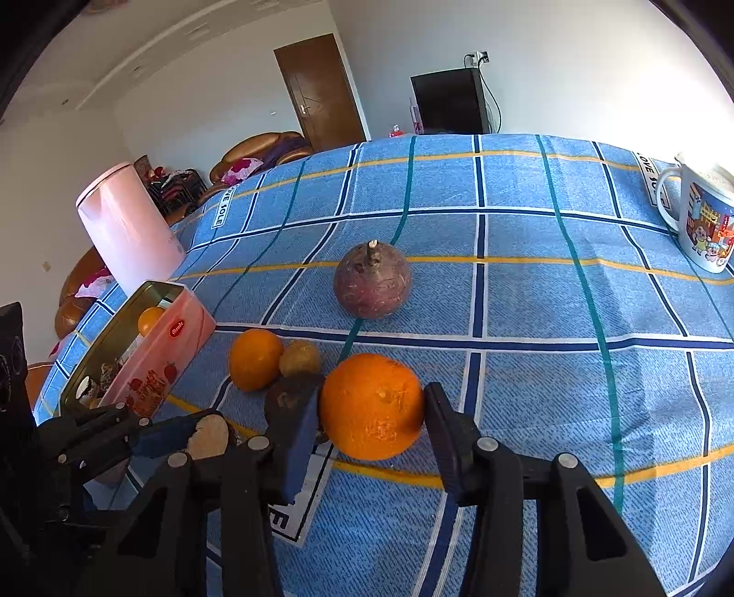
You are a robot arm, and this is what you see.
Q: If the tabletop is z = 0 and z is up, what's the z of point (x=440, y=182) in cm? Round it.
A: 2 cm.
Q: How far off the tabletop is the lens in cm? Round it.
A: 13 cm.
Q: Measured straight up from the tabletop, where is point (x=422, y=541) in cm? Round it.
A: 0 cm.
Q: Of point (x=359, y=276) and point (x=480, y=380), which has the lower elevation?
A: Point (x=480, y=380).
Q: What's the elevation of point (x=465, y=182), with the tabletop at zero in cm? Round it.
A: 2 cm.
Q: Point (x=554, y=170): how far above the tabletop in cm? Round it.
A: 3 cm.
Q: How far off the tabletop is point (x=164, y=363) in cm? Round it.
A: 2 cm.
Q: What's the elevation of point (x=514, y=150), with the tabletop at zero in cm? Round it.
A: 4 cm.
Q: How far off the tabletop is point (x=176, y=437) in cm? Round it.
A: 3 cm.
